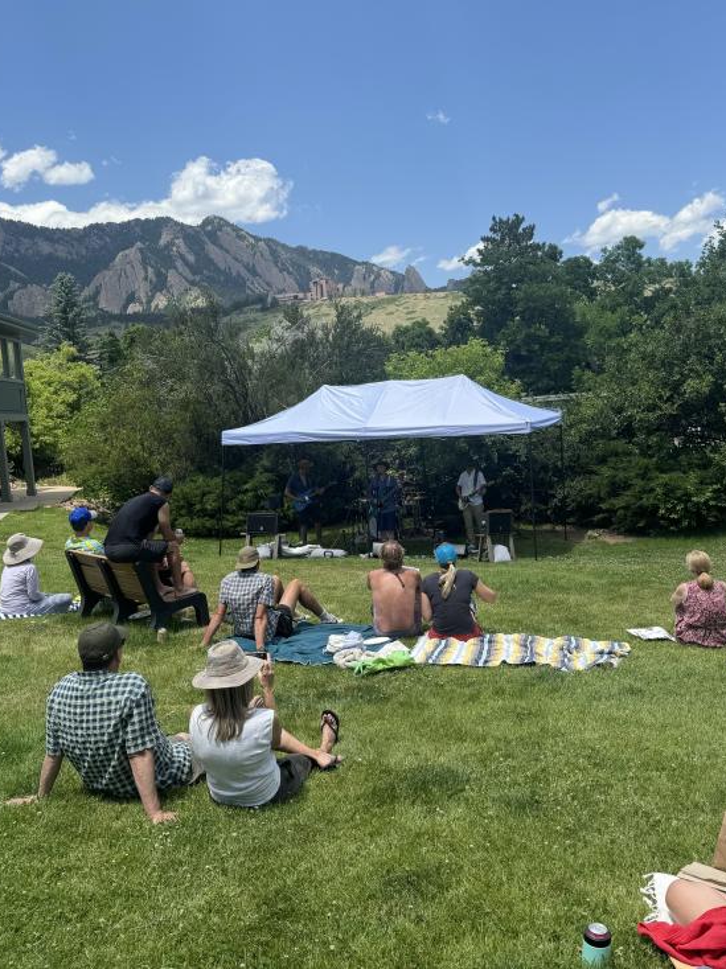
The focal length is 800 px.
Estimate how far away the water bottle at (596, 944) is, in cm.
269.3
